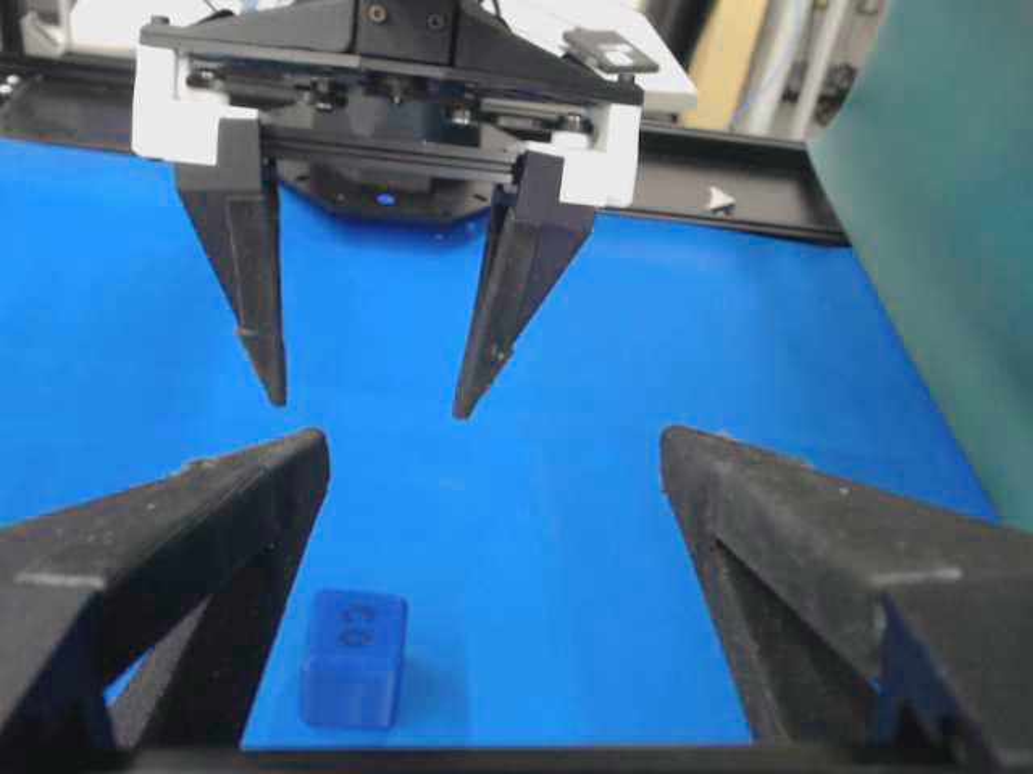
Taking its longest dimension, the block measures about 53 millimetres.
Of the two, the black rail and the block, the one nearest the camera is the block.
The width of the block is 36 millimetres.
A string stretched from the block at (x=354, y=655) to the black rail at (x=759, y=160) would measure 693 millimetres.
